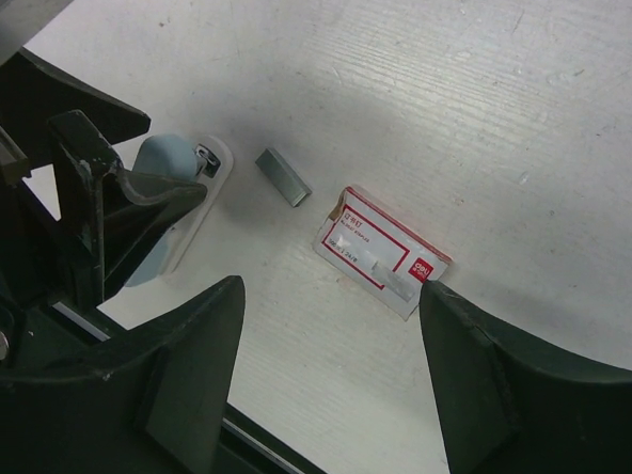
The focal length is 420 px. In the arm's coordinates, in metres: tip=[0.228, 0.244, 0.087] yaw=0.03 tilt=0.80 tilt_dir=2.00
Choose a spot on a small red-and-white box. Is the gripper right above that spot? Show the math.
Small red-and-white box: at (364, 241)
Going straight down, the gripper lands at: (386, 251)
Offset right in the image ≈ -0.012 m
Offset up in the image ≈ 0.003 m
Image right, in the arm's axes = (cos(yaw), sin(yaw)) = (cos(0.03), sin(0.03)) = (1.000, 0.030)
Image up, in the arm's axes = (-sin(yaw), cos(yaw)) = (-0.030, 1.000)
Move = offset right × image right + offset up × image up = -0.012 × (1.000, 0.030) + 0.003 × (-0.030, 1.000) = (-0.012, 0.003) m
Target = tip + move = (0.228, 0.244) + (-0.012, 0.003) = (0.216, 0.247) m
Distance to move = √((-0.012)² + 0.003²) = 0.012 m
Lined up (within 0.02 m)? 0.012 < 0.02, so yes
